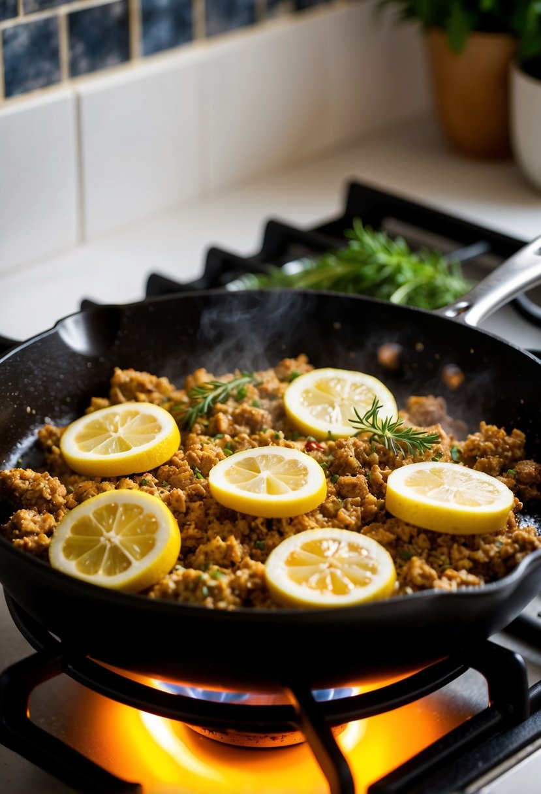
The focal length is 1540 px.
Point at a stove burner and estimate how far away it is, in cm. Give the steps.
Pixel: (253, 700)
Edge pixels: (156, 686), (345, 723)
Size in pixels = √((345 − 156)² + (723 − 686)²) = 193 px
Actual size ≈ 9.8 cm
Depth = focal length × actual size / size in pixels = 1540 × 9.8 / 193 = 78.2 cm
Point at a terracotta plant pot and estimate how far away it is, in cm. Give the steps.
Pixel: (473, 91)
Edge pixels: (470, 36), (484, 157)
Size in pixels = √((484 − 470)² + (157 − 36)²) = 122 px
Actual size ≈ 9.5 cm
Depth = focal length × actual size / size in pixels = 1540 × 9.5 / 122 = 119.9 cm
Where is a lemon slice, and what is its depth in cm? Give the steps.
Pixel: (328, 569)
Edge pixels: (265, 569), (393, 569)
Size in pixels = 393 − 265 = 128 px
Actual size ≈ 6.2 cm
Depth = focal length × actual size / size in pixels = 1540 × 6.2 / 128 = 74.6 cm
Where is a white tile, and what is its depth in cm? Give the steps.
Pixel: (140, 142)
Edge pixels: (109, 230), (172, 55)
Size in pixels = √((172 − 109)² + (230 − 55)²) = 186 px
Actual size ≈ 13.2 cm
Depth = focal length × actual size / size in pixels = 1540 × 13.2 / 186 = 109.3 cm
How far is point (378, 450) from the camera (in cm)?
83.6
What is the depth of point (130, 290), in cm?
106.7
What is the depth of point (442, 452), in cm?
84.1
